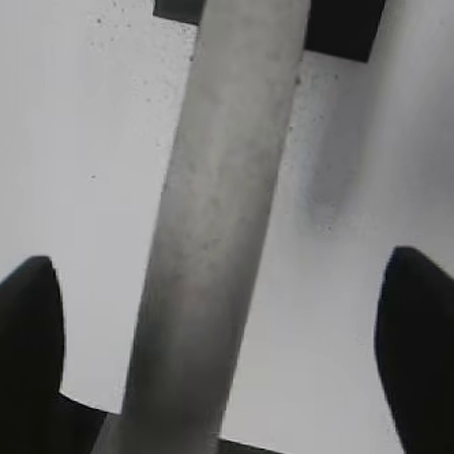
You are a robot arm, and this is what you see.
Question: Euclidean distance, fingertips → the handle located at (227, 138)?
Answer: 3.5 centimetres

